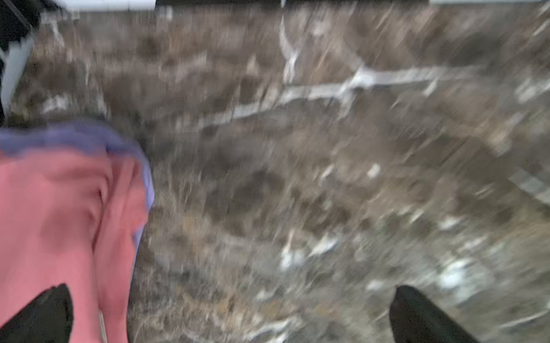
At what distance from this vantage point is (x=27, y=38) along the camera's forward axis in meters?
0.320

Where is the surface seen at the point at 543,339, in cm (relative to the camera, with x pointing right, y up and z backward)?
(16.7, -9.6, -26.2)

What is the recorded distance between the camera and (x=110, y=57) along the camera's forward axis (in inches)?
12.10

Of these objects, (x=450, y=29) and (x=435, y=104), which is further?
(x=450, y=29)

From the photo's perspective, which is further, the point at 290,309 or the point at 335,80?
the point at 335,80

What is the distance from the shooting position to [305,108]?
0.986ft

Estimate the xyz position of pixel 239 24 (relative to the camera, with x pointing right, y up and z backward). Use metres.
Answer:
(-0.037, 0.144, -0.325)

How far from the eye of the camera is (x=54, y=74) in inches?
11.75

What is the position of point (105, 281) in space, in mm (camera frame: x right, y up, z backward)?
(-123, -73, -237)

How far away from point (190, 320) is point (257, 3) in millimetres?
297

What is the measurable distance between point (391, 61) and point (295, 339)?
0.770 ft

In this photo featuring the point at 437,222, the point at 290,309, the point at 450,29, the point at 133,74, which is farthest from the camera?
the point at 450,29

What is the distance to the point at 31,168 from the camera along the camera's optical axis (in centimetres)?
20.2

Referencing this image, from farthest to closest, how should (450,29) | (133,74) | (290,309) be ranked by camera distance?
1. (450,29)
2. (133,74)
3. (290,309)

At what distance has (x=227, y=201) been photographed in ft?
0.896

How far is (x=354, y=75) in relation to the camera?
313mm

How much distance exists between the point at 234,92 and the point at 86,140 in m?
0.139

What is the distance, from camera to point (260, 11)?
0.331m

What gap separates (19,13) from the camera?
31.1 cm

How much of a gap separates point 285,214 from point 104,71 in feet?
0.717

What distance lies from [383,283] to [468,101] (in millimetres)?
165

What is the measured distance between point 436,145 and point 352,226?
0.097m

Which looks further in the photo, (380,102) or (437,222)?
(380,102)
